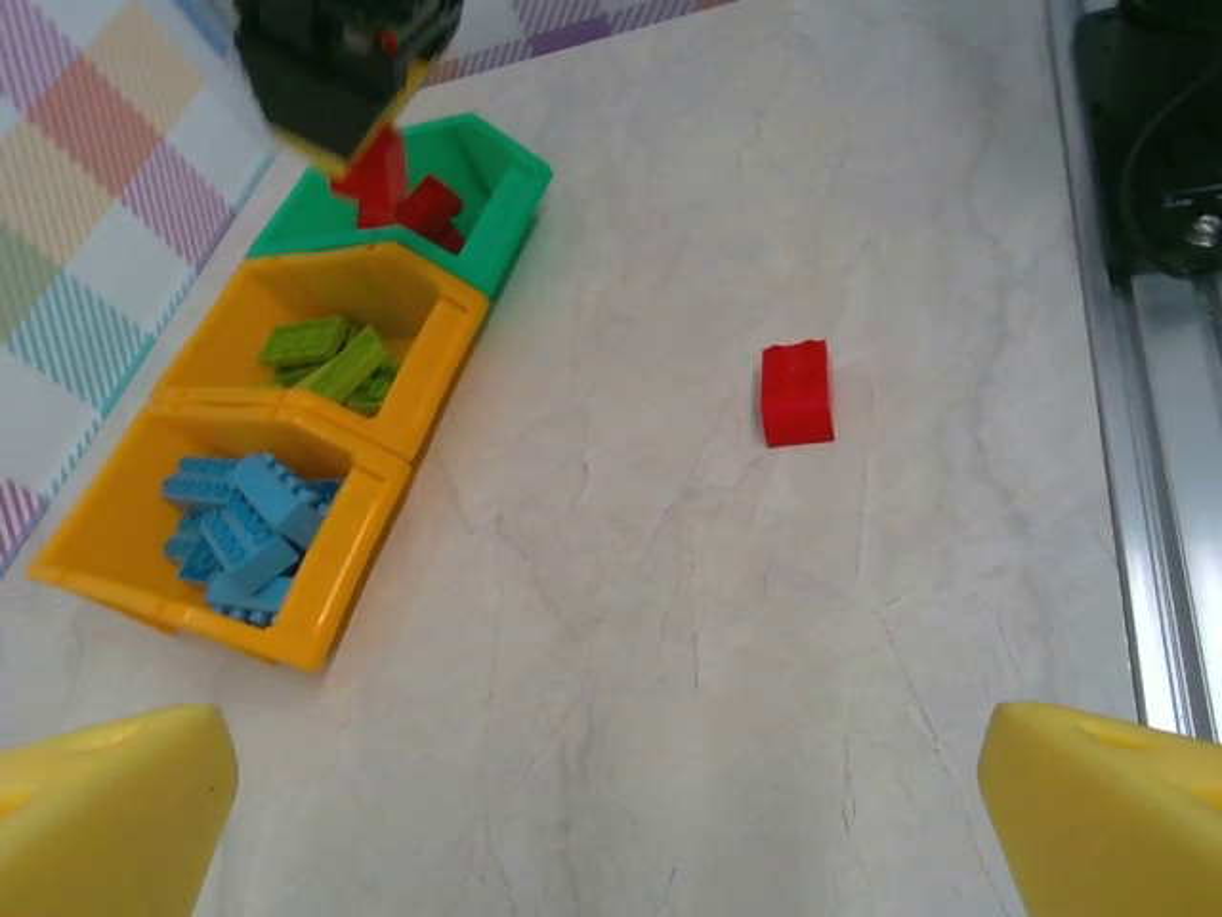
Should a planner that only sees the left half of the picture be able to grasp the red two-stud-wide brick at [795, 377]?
no

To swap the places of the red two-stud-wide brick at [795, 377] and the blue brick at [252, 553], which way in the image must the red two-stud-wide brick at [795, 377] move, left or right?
left

